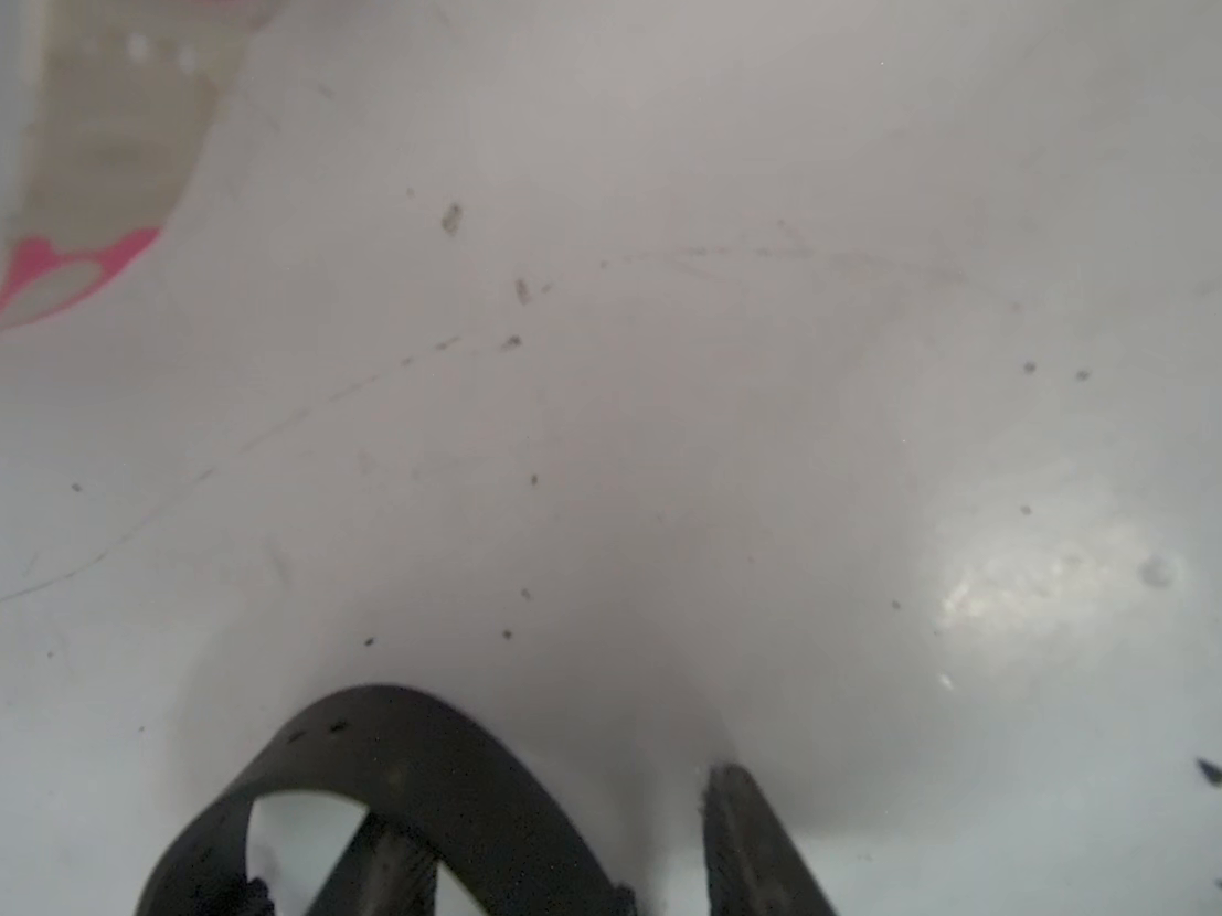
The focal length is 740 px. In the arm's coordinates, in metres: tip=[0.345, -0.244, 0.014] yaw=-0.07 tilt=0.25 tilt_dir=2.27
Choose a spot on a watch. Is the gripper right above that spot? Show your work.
Watch: at (389, 736)
Where the gripper would land: (596, 795)
Error right in the image ~ -0.025 m
Error up in the image ~ 0.011 m
Image right, in the arm's axes = (cos(yaw), sin(yaw)) = (cos(-0.07), sin(-0.07)) = (0.998, -0.070)
Image up, in the arm's axes = (-sin(yaw), cos(yaw)) = (0.070, 0.998)
Move = error right * image right + error up * image up = -0.025 * (0.998, -0.070) + 0.011 * (0.070, 0.998) = (-0.024, 0.013) m
Goal = tip + move = (0.345, -0.244) + (-0.024, 0.013) = (0.321, -0.231) m
Length of the move = sqrt((-0.024)**2 + 0.013**2) = 0.027 m
Lined up (within 0.02 m)? 0.027 >= 0.02, so no
